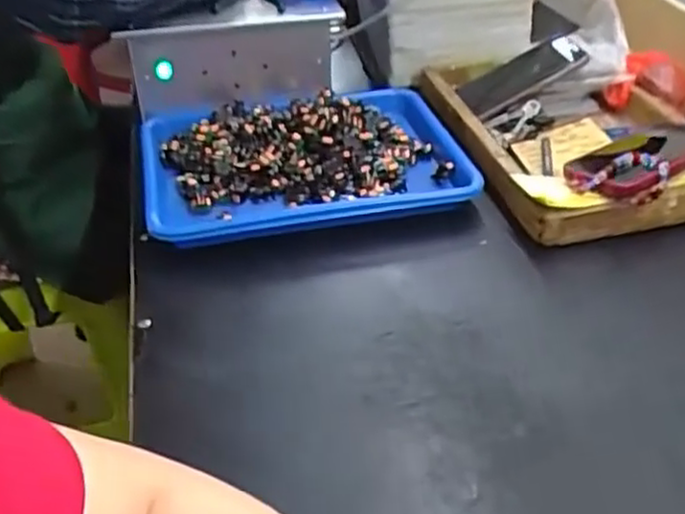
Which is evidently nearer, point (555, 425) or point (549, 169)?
point (555, 425)

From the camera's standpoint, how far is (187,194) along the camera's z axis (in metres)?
0.743

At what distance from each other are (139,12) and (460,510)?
61.8 cm

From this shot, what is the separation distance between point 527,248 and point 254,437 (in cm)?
31.8

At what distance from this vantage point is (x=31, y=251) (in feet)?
3.248

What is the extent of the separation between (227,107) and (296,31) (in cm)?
11.9

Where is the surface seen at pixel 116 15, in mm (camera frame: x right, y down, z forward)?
(-249, -266, 794)

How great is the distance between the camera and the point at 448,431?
0.521 m

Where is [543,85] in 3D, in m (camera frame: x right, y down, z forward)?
(0.247, -0.210, 0.884)

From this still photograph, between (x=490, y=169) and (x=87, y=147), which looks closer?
(x=490, y=169)

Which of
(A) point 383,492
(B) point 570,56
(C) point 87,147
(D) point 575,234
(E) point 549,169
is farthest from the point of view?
(C) point 87,147

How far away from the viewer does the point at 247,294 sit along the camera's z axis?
0.637m

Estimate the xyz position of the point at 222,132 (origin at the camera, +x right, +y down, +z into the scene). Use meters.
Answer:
(-0.134, -0.139, 0.805)

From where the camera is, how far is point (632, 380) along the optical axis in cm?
56.0

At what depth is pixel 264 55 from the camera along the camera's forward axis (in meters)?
0.854

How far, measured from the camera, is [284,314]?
2.006 feet

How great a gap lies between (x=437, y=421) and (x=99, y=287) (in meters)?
0.649

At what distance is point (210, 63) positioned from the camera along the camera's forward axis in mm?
838

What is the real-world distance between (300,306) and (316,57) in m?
0.360

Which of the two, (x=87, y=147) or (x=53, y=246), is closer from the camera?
(x=53, y=246)

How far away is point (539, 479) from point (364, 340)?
0.174 meters

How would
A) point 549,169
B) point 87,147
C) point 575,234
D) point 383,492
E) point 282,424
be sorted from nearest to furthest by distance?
point 383,492, point 282,424, point 575,234, point 549,169, point 87,147

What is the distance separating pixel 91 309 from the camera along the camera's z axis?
3.420 feet
